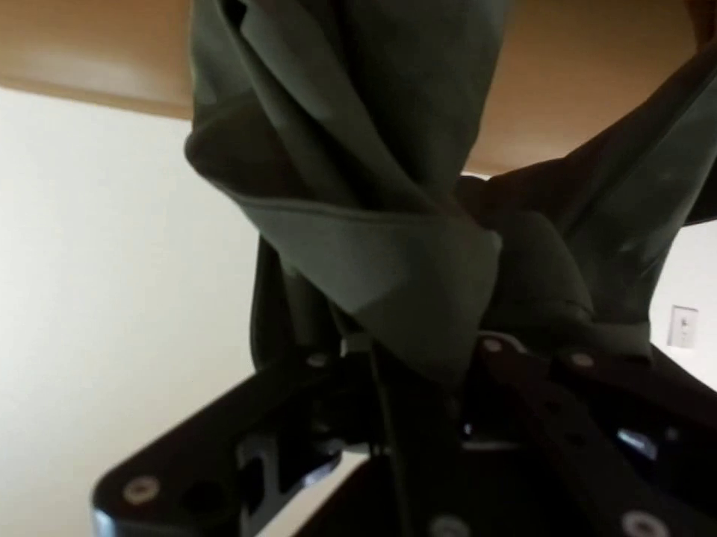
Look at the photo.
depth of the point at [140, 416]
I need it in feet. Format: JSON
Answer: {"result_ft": 4.8}
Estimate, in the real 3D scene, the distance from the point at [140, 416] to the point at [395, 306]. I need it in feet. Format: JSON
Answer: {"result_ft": 5.0}
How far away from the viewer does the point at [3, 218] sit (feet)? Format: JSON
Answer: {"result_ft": 4.7}
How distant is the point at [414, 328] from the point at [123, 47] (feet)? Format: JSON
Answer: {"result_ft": 4.7}
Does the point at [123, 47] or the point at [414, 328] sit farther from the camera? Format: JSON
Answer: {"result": "point at [123, 47]"}
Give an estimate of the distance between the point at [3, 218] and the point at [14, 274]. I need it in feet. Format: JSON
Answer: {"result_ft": 0.5}
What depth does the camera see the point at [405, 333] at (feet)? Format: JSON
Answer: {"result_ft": 0.4}
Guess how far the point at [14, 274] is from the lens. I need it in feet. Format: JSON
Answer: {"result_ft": 4.7}
